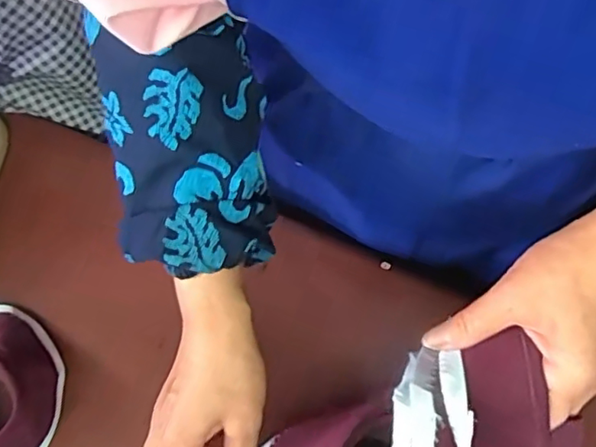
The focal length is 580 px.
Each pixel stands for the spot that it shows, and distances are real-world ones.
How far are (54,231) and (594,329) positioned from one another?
1.658 ft

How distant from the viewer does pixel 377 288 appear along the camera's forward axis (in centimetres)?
53.6

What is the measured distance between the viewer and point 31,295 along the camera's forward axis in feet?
1.84

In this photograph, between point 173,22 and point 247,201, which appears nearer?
point 173,22

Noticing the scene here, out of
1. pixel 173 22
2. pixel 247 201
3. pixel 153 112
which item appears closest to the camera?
pixel 173 22

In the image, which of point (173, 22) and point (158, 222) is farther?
point (158, 222)

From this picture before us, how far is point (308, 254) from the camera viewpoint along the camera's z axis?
21.07 inches

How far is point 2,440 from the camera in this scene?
1.403 feet

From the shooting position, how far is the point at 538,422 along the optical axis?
341 mm

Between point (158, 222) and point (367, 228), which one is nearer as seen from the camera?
point (158, 222)

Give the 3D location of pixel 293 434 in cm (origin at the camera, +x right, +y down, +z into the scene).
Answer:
(-0.4, 15.3, 43.3)

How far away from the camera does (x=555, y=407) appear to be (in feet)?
1.14

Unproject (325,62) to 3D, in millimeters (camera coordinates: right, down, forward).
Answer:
(13, -78, 274)

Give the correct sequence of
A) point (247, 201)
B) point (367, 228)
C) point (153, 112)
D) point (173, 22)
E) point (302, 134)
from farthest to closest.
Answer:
point (367, 228) → point (302, 134) → point (247, 201) → point (153, 112) → point (173, 22)

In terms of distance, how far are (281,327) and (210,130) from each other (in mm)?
220

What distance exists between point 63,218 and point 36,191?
0.04 m

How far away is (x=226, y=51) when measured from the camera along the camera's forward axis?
1.119 feet

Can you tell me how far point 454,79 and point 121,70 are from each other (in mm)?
195

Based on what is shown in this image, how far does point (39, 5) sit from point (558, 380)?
1.701 ft

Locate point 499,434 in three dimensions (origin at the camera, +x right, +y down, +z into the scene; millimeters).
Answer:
(110, 115, 334)

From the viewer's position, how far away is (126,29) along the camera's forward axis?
0.825ft

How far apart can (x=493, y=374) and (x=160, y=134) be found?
0.24m

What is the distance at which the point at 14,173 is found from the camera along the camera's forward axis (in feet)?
2.02
